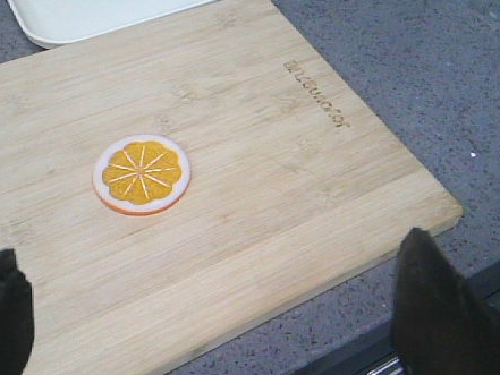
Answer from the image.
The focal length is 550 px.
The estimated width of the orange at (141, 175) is 5.7 cm.
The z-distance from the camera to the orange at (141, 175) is 32.9 cm.
